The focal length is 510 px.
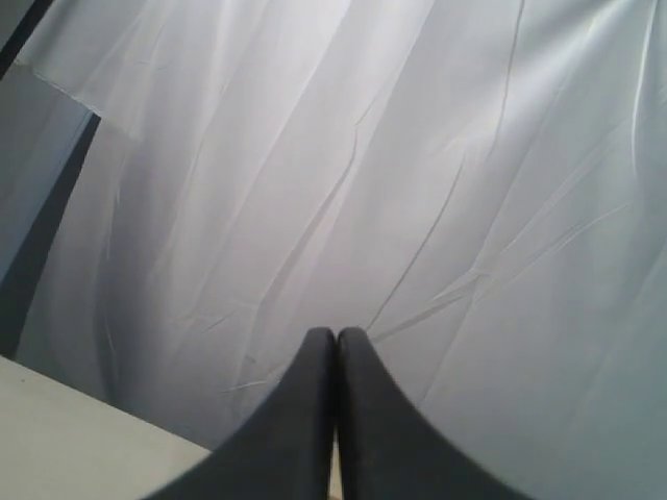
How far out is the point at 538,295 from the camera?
86.4 centimetres

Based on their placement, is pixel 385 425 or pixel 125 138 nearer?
pixel 385 425

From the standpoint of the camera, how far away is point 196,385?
850mm

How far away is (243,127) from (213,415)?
0.473 metres

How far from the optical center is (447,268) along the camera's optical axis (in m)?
0.845

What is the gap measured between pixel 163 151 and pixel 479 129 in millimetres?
515

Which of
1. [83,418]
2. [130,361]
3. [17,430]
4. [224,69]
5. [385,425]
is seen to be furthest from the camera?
[130,361]

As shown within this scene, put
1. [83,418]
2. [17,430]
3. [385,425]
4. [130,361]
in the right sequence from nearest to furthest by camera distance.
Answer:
[385,425], [17,430], [83,418], [130,361]

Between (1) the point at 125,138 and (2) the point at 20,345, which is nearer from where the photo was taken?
(1) the point at 125,138

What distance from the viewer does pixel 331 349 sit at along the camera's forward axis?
0.106m

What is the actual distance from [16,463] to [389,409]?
54.6 centimetres

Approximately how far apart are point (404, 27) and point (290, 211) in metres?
0.344

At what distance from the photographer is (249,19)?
807 millimetres

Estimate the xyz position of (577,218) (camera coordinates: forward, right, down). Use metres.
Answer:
(0.860, 0.408, -0.014)

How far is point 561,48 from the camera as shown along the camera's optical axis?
2.752 ft

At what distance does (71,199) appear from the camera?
898 mm

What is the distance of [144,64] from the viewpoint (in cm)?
83.2

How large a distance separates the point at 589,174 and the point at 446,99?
27.0 cm

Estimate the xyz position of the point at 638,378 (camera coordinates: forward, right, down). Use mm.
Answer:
(891, 525, 261)

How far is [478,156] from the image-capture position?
0.837m

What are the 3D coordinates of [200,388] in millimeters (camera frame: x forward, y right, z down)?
(850, -217, 266)

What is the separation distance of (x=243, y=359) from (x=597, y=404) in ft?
1.992

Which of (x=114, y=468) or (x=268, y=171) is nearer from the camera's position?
(x=114, y=468)
